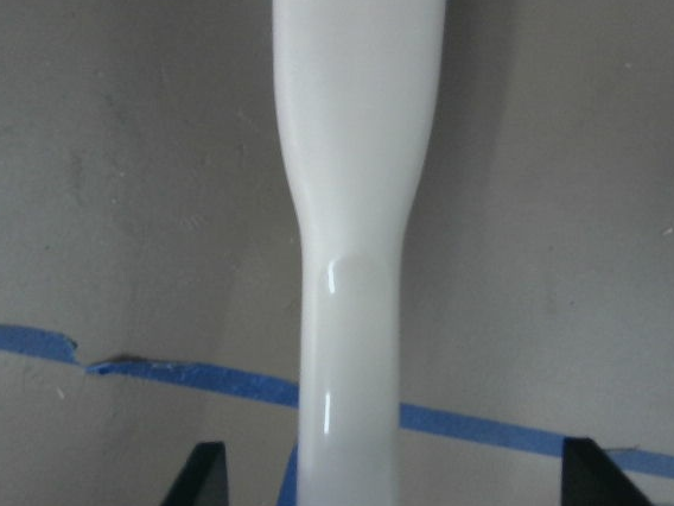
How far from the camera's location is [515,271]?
189 millimetres

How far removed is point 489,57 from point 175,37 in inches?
3.78

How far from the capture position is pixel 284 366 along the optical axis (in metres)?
0.190

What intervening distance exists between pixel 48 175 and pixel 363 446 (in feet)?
0.407

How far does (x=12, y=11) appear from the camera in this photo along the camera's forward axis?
15.8 cm

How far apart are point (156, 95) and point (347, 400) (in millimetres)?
107

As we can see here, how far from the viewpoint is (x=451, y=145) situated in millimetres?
176

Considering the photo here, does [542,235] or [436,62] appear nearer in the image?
[436,62]

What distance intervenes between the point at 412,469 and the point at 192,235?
4.60 inches

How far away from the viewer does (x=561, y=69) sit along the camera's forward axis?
0.568 feet

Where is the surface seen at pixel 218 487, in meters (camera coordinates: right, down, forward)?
(-0.030, 0.059, 0.139)

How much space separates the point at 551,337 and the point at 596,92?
0.282 ft

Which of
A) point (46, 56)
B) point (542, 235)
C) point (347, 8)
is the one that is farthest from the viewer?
point (542, 235)

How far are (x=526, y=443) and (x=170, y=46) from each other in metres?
0.185

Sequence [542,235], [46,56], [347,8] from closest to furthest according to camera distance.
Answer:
[347,8], [46,56], [542,235]

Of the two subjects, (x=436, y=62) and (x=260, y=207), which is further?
(x=260, y=207)

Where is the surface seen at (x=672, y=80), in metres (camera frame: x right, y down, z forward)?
(0.111, -0.057, 0.177)

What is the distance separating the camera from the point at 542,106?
176 millimetres

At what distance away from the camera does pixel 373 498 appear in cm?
13.0

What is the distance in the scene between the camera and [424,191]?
179 millimetres

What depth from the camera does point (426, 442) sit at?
7.95 inches

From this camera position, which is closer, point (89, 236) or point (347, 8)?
point (347, 8)

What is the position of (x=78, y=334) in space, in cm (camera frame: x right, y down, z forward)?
(-8.4, 2.7, 18.2)
